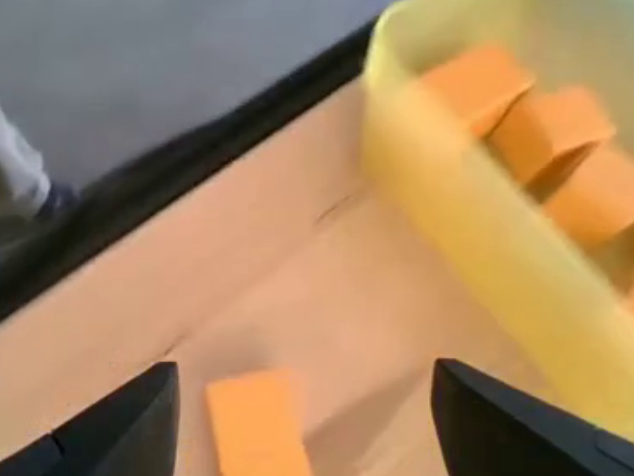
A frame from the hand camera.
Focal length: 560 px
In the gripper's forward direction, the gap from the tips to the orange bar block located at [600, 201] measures 133 millimetres.
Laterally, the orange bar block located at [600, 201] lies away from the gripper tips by 131 millimetres to the right.
